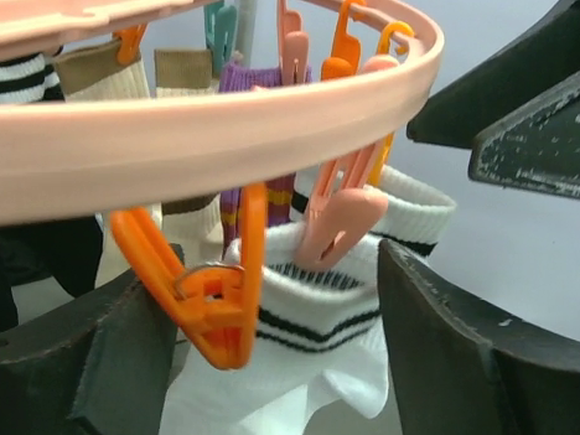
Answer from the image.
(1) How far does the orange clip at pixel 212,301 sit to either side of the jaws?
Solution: Left: 1.5 centimeters
